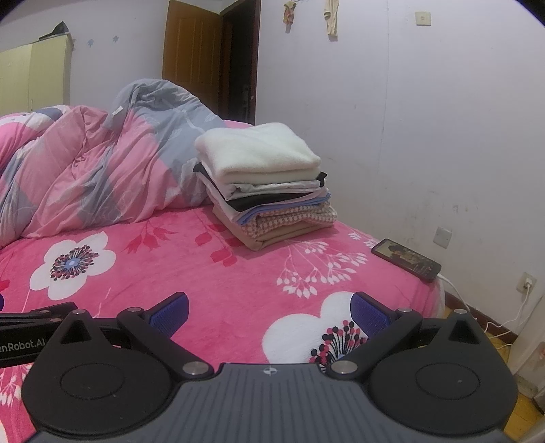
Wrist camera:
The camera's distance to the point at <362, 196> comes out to 135.0 centimetres.
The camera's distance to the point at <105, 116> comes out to 63.1 centimetres.
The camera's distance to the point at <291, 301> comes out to 37.4 centimetres.
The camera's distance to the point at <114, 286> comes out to 38.3 centimetres.
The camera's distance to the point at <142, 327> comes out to 6.8 centimetres.
